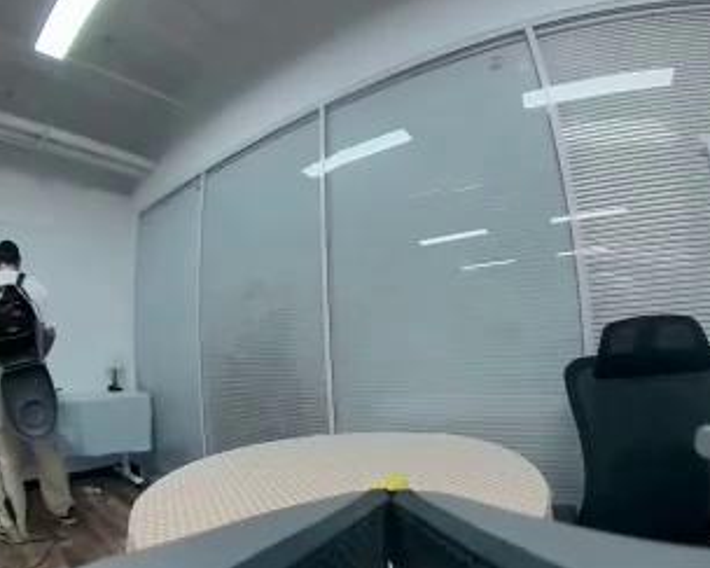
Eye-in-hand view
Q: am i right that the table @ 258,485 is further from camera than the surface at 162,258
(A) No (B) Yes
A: (A)
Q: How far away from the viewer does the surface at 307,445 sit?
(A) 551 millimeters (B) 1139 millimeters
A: (B)
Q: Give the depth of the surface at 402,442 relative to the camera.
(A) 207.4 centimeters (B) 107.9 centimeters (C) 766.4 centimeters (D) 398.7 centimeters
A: (B)
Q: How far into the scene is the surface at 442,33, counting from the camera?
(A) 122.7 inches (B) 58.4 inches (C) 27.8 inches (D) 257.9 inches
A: (B)
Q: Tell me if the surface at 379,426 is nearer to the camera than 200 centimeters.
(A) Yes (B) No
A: (A)
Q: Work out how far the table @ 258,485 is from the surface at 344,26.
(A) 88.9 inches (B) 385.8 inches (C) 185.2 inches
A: (A)
